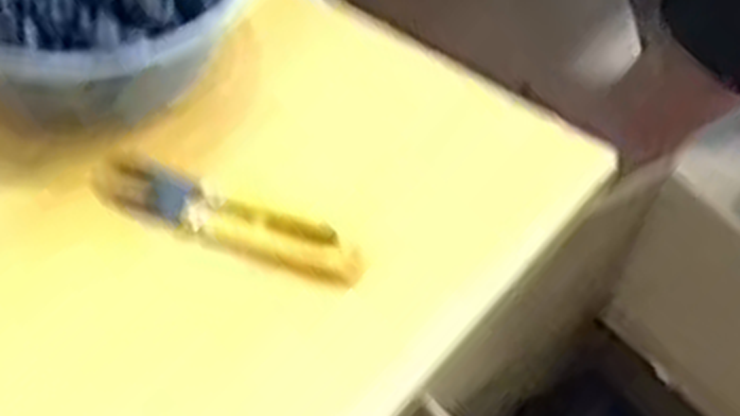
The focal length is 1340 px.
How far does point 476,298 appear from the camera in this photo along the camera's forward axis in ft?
1.912

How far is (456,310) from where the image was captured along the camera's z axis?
585 mm

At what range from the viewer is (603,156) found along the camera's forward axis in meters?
0.550

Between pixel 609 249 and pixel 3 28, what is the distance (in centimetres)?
56.9

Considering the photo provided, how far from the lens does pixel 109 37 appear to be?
0.482 m

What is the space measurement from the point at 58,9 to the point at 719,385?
59.4 centimetres

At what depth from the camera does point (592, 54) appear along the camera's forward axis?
1.609 metres

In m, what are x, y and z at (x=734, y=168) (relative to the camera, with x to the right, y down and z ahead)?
(0.333, -0.036, 1.266)

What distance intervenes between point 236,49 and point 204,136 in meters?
0.040

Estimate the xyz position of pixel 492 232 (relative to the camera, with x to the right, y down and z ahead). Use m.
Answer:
(0.052, 0.010, 0.577)

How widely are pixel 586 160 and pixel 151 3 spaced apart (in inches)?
7.36

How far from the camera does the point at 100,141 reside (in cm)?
51.9

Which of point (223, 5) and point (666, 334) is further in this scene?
point (666, 334)

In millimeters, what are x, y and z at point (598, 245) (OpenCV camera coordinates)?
(159, 26, 956)

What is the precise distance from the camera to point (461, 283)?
1.924 feet

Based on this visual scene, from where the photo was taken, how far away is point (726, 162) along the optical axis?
4.148 ft

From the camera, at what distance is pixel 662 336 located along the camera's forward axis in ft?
3.086

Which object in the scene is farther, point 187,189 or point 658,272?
point 658,272

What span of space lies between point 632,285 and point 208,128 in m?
0.455

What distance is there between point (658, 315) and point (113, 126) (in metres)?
0.519
